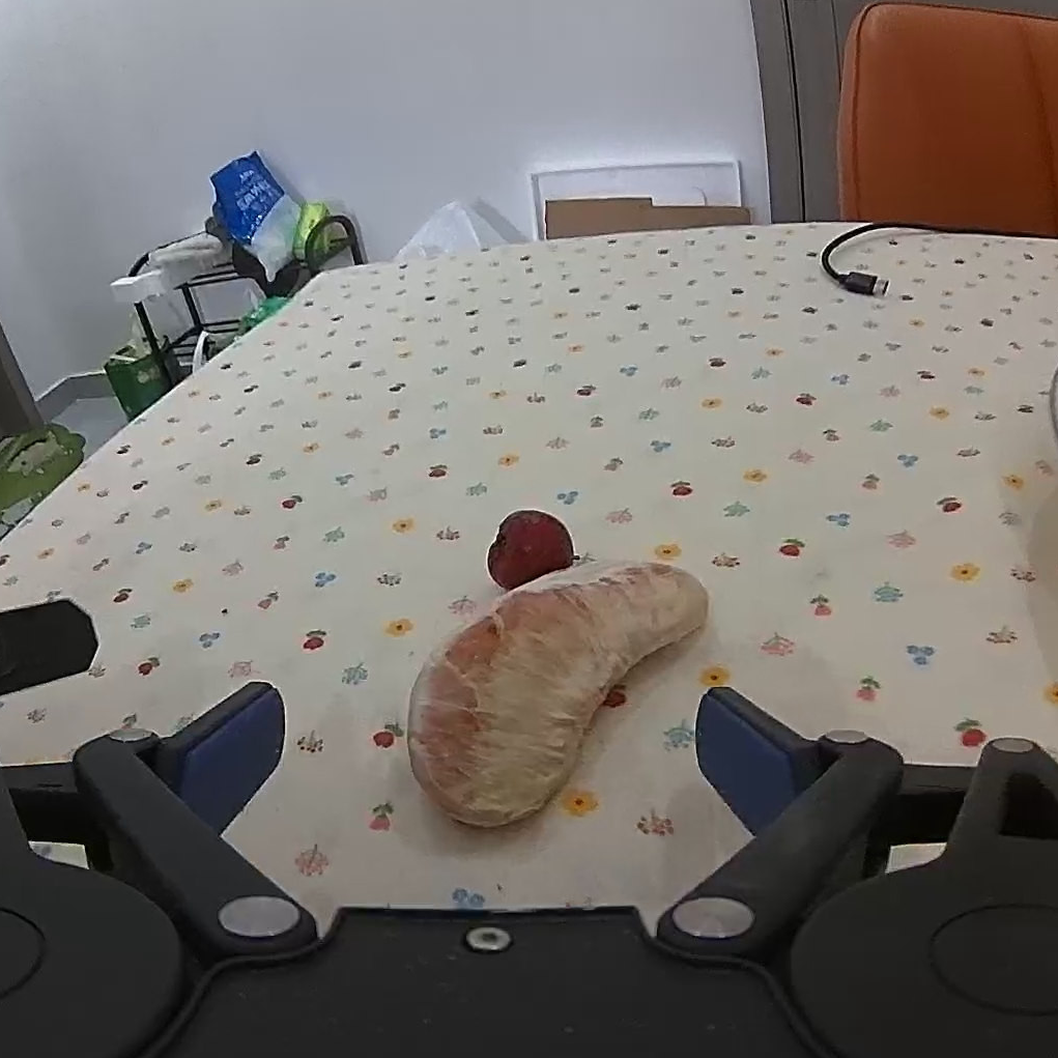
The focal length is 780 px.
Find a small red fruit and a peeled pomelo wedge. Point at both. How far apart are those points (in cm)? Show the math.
Small red fruit: at (527, 548), depth ≈ 21.2 cm
Peeled pomelo wedge: at (550, 686), depth ≈ 17.7 cm
Offset across the image ≈ 3.1 cm
Depth offset = 21.2 - 17.7 = 3.5 cm
Straight-line distance = √(offset across the image² + depth offset²) = √(3.1² + 3.5²) = 4.7 cm
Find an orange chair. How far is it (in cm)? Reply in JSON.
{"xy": [1046, 126], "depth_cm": 48.0}
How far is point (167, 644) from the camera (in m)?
0.234
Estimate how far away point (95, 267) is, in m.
2.186
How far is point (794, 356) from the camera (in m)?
0.305
